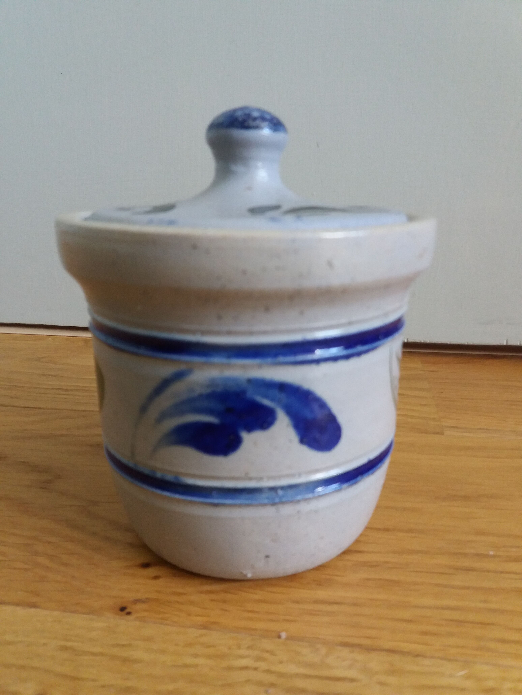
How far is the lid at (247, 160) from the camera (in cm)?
17.1
